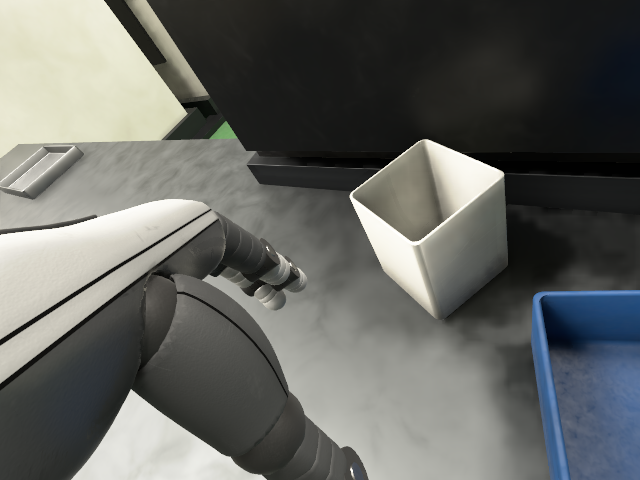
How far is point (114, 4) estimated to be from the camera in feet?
9.22

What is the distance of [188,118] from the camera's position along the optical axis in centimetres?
306.0

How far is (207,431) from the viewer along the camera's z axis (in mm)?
84

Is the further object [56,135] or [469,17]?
[56,135]

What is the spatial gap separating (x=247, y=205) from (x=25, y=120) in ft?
7.94

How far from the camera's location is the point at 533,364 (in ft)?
1.03

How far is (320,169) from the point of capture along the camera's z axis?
549mm

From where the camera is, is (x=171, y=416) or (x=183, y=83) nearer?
(x=171, y=416)

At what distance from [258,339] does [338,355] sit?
0.32m

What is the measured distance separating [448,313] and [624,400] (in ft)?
0.47

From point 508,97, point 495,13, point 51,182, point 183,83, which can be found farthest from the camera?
point 183,83

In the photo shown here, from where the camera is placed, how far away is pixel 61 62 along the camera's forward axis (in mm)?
2338

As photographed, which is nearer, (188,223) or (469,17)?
(188,223)

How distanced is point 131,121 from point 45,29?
0.70 metres

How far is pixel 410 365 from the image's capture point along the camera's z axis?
35.6 centimetres

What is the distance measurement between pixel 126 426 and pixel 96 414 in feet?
1.56

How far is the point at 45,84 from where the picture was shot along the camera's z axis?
228.8 cm

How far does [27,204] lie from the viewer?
1.13 meters

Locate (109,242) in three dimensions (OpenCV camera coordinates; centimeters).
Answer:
(-4.4, 0.1, 7.6)

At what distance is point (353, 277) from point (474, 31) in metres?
0.28

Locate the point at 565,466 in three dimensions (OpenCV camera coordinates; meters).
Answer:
(0.140, 0.129, 0.206)

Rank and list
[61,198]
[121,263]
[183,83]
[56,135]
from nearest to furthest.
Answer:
[121,263] < [61,198] < [56,135] < [183,83]

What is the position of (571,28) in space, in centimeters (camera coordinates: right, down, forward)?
(17.2, -14.5, 24.7)
